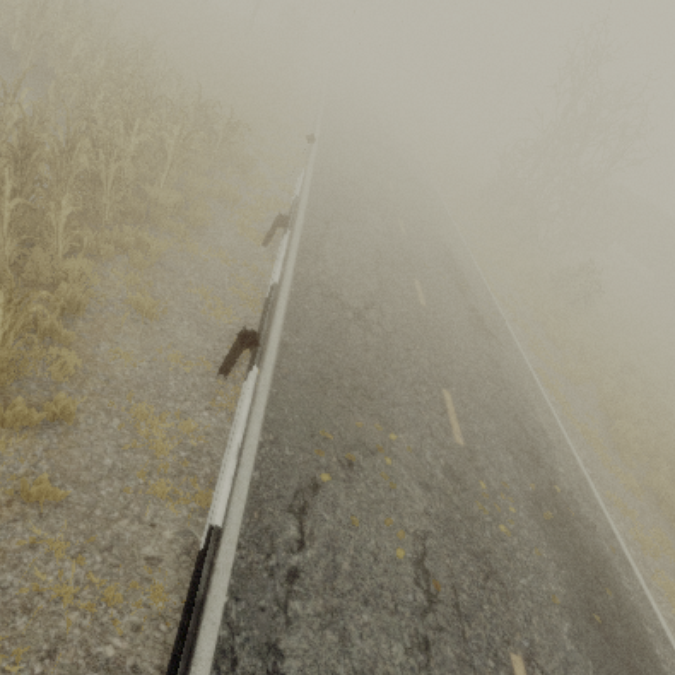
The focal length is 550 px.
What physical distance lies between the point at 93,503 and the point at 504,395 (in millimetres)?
9230

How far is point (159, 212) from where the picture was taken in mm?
10404

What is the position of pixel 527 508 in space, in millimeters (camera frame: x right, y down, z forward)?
(3119, 2789, 9207)

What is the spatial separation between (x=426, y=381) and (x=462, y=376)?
144 cm

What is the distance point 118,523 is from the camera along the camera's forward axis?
552 cm

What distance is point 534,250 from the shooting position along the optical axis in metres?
29.4

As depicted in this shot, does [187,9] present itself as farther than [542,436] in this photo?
Yes

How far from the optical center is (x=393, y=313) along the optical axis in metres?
12.6

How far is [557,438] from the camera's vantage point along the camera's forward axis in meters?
12.3

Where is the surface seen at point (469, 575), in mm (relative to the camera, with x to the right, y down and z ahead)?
(1689, 3036, 7228)

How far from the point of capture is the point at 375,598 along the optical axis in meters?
6.18

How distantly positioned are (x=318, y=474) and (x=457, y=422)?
3783 mm

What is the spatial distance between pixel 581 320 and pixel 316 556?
734 inches

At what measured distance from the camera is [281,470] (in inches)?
275

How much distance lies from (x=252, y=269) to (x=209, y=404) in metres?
4.37

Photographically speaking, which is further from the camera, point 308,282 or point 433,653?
point 308,282

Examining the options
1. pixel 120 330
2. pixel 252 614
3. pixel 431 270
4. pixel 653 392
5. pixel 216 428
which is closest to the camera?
pixel 252 614

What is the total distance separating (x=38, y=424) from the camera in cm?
587

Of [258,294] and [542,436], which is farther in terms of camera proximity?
[542,436]

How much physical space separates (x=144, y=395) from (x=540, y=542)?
20.8 feet

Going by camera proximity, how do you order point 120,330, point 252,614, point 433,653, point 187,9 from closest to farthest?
1. point 252,614
2. point 433,653
3. point 120,330
4. point 187,9
